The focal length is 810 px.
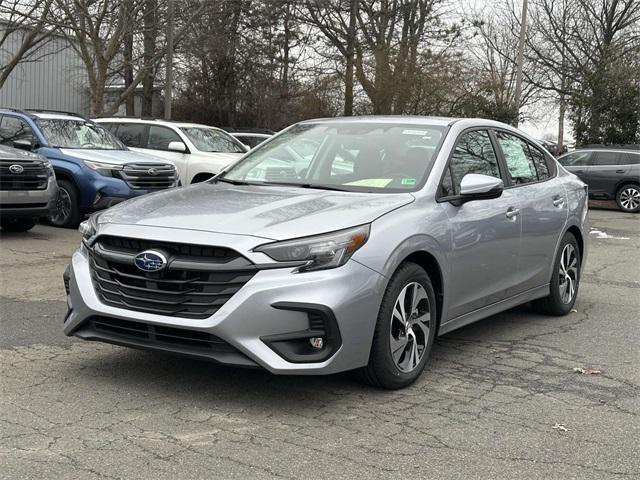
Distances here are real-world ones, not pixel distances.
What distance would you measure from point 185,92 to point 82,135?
19.2 metres

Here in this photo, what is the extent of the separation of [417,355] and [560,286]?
2.59 metres

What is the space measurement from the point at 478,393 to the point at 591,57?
36.4 m

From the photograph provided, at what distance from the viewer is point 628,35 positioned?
125 ft

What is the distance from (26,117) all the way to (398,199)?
31.3 ft

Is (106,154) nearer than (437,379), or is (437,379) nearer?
(437,379)

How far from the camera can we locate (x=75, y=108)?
1587 inches

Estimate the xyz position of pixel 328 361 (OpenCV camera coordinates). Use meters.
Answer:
(0.04, 0.62, 4.15)

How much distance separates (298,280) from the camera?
161 inches

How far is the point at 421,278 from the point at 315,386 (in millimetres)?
882

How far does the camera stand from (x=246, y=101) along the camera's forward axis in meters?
32.0

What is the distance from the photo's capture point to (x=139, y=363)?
501 centimetres

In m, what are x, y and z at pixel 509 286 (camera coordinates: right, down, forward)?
(1.39, 0.34, 5.92)

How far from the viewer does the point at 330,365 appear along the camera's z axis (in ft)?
13.7

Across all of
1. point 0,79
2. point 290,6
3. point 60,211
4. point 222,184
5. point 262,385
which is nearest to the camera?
point 262,385

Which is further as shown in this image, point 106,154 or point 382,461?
point 106,154

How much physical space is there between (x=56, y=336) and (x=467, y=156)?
10.3 feet

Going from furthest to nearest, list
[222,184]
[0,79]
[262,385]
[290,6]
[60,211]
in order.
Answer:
[290,6] → [0,79] → [60,211] → [222,184] → [262,385]

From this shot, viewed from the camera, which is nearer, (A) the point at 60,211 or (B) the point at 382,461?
(B) the point at 382,461

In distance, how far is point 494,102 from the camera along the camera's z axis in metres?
32.0

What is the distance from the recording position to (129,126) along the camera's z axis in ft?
50.6

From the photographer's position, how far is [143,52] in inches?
1061

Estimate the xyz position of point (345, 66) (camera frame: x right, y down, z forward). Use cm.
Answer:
(103, -701, 3269)
